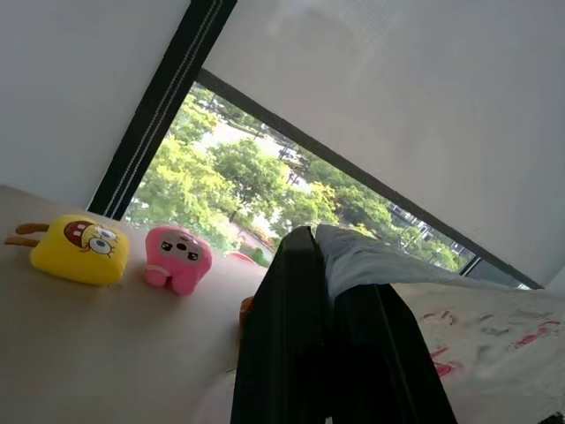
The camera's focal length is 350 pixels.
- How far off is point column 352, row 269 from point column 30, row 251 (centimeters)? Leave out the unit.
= 41.2
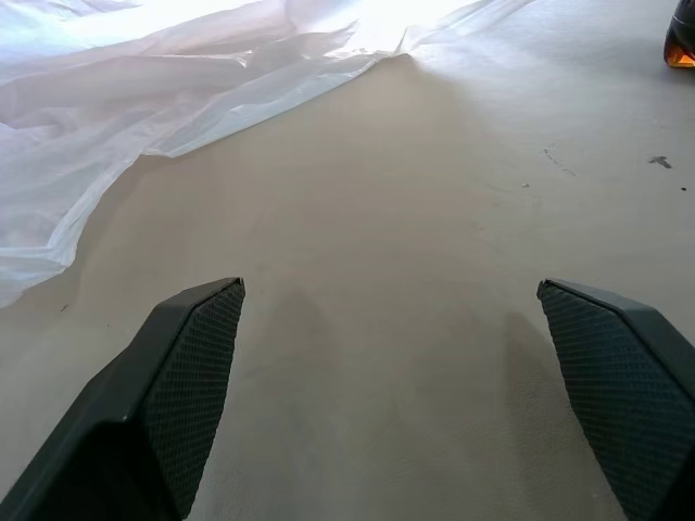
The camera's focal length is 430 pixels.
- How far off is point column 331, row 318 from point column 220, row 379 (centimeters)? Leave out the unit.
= 4.4
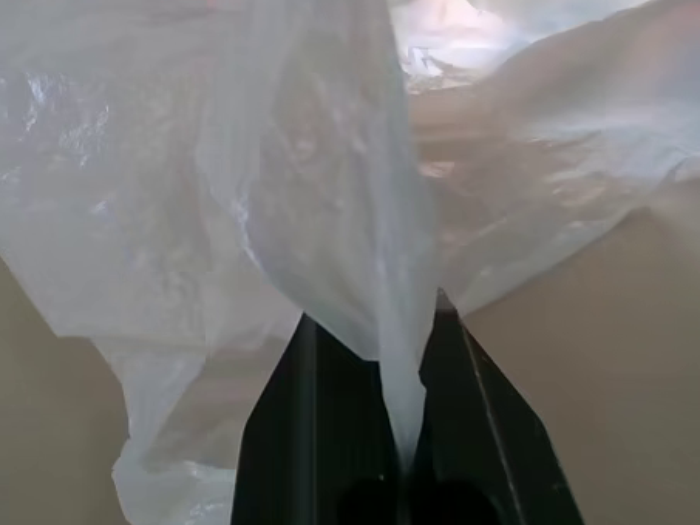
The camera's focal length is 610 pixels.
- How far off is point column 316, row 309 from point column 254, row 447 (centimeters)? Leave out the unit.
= 1.8
